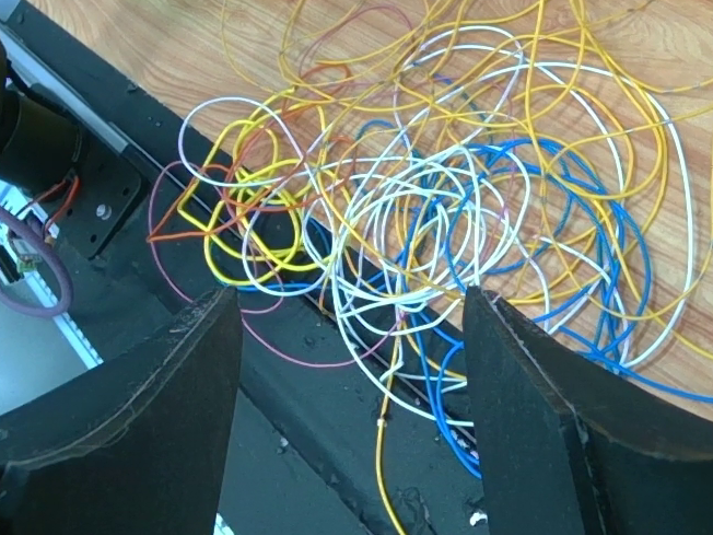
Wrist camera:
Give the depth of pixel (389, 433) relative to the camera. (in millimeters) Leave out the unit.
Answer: 348
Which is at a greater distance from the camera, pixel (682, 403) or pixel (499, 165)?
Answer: pixel (499, 165)
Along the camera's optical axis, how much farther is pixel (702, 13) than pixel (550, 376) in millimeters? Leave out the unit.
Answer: 236
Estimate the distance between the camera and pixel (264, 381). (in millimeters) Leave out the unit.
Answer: 393
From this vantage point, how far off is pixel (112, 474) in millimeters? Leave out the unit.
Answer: 75
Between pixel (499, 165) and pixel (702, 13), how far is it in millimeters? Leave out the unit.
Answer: 119
